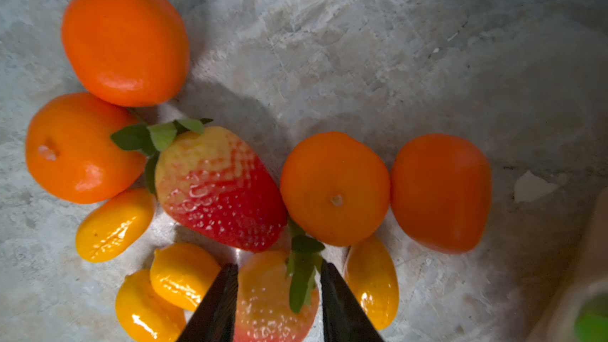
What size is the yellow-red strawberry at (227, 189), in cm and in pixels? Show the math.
Real size ≈ 5.8 cm
Edges: (161, 152), (285, 223)
Size in the image = √((285 − 161)² + (223 − 152)²) = 143 px
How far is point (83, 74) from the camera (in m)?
0.084
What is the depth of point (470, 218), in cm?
8.4
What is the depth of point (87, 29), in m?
0.079
